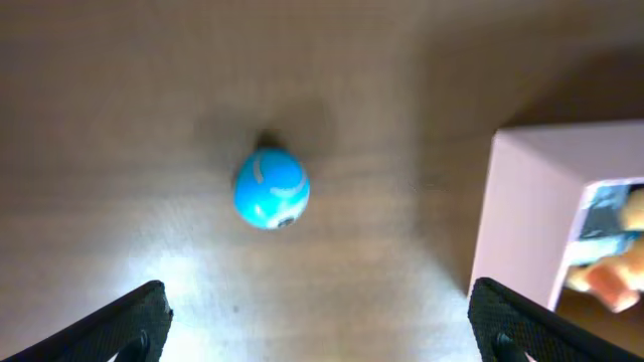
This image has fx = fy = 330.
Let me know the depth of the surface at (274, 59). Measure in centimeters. about 24 cm
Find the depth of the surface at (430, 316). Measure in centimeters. about 35 cm
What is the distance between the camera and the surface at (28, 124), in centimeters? about 26 cm
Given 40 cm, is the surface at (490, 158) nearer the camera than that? yes
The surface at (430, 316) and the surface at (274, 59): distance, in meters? about 0.30 m
